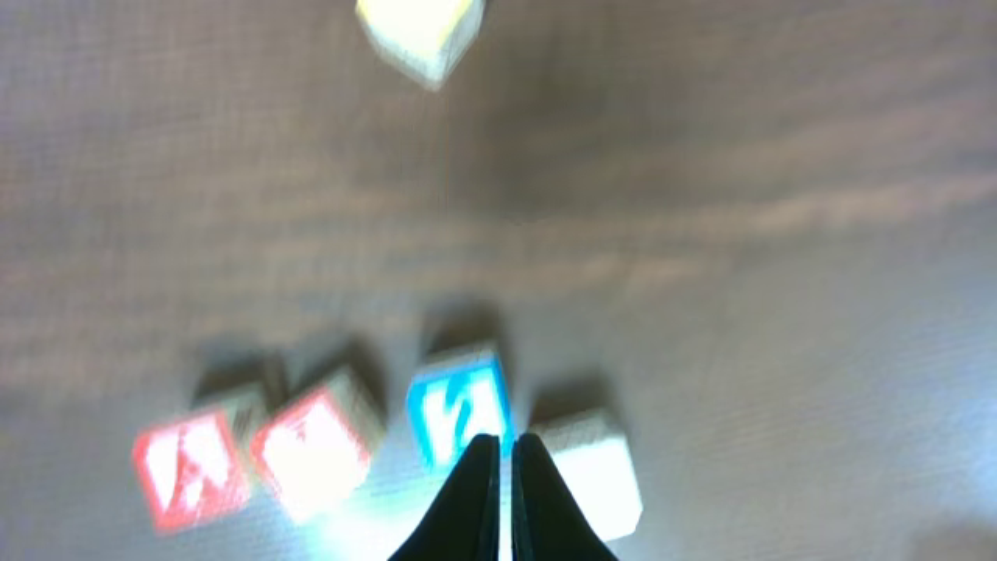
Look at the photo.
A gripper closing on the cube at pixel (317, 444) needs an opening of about 0.042 metres.
